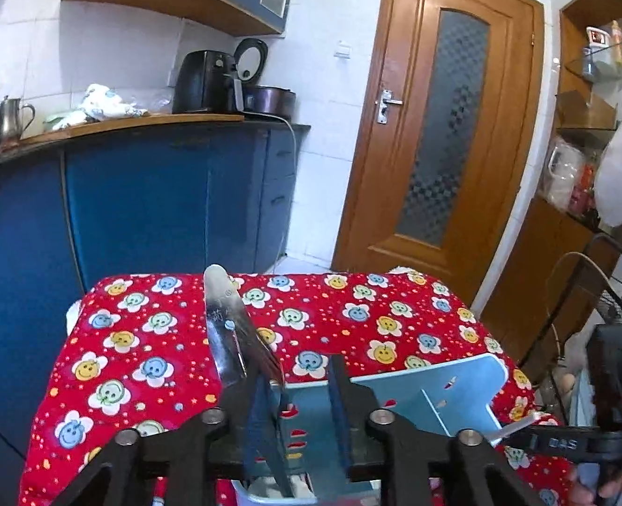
> Depth comparison between the surface at column 240, row 227 and the surface at column 403, row 321: which is farther? Reply in plain English.
The surface at column 240, row 227 is deeper.
> Which is farther out, the surface at column 83, row 152 or the surface at column 296, row 153? Reply in plain English.
The surface at column 296, row 153, it's more distant.
> Camera-to-surface at column 397, row 194 range? Reply in plain English.
It's about 140 cm away.
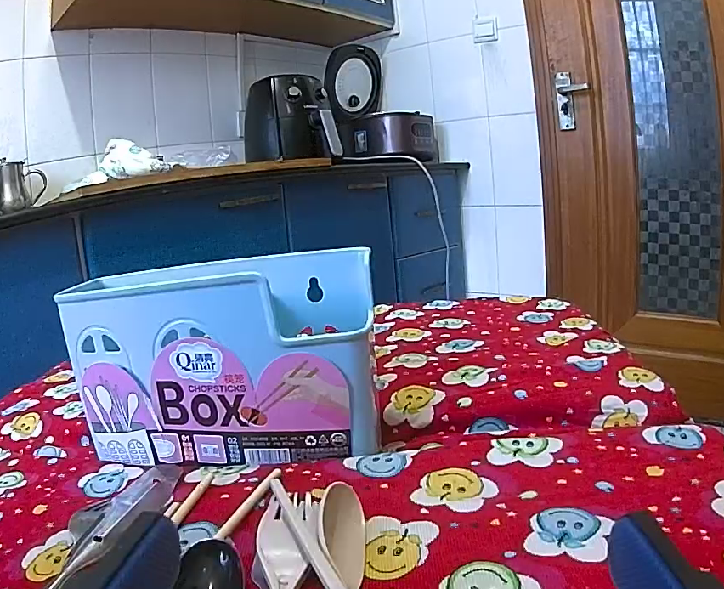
> Depth comparison between the surface at column 625, row 183 and the surface at column 650, row 481: which is farther? Reply in plain English.
The surface at column 625, row 183 is deeper.
> Which is farther out, the surface at column 383, row 438 or the surface at column 3, row 509? Reply in plain English.
The surface at column 383, row 438, it's more distant.
> Camera-to-surface at column 534, row 588 range? Reply in plain English.
It's about 15 cm away.
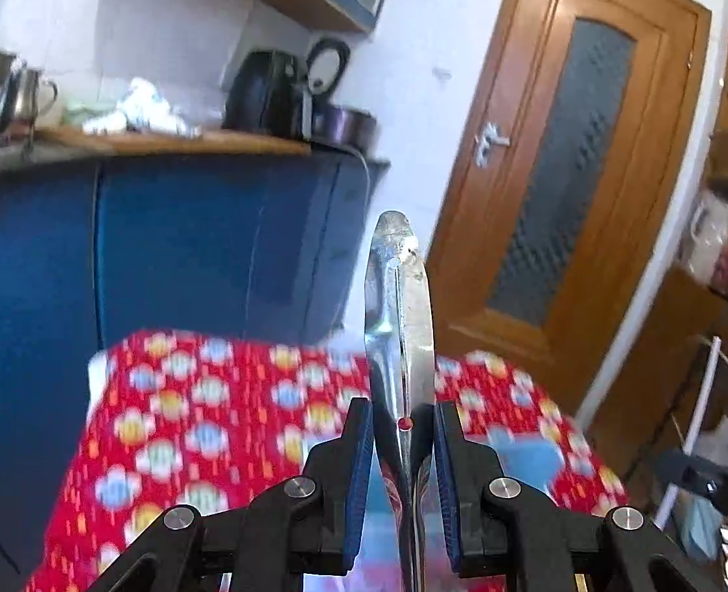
> Depth comparison between the surface at column 714, row 75 and the surface at column 245, row 458: which is farther? Reply in plain English.
The surface at column 714, row 75 is deeper.
> Which is farther out, the surface at column 452, row 433 or the surface at column 721, row 259? Reply in plain English.
The surface at column 721, row 259, it's more distant.
> Camera-to-surface at column 300, row 389 range? Reply in plain English.
It's about 44 cm away.
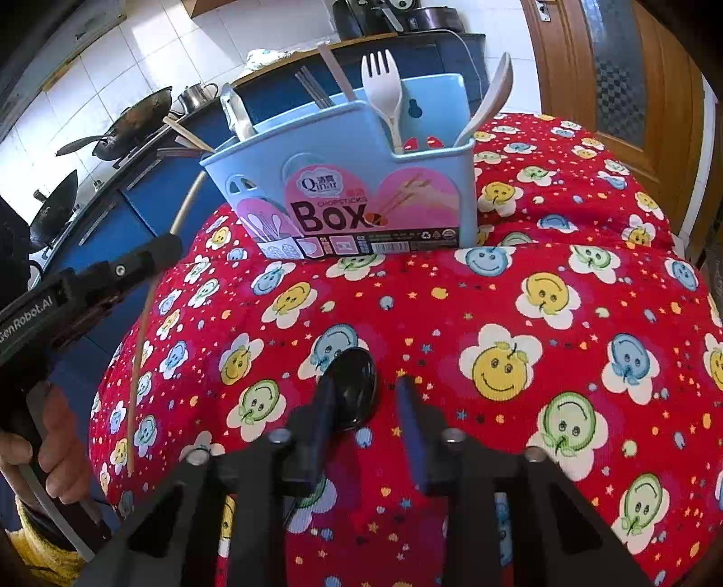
> Depth comparison between the surface at column 167, row 347 and the surface at column 154, row 233: which is farther? Reply in plain English.
The surface at column 154, row 233 is deeper.
> Which is farther out, the surface at column 300, row 322 or the surface at column 153, row 193? Reply in plain English.
The surface at column 153, row 193, it's more distant.
> Camera-to-surface at column 368, row 280 range? Reply in plain English.
It's about 17 cm away.
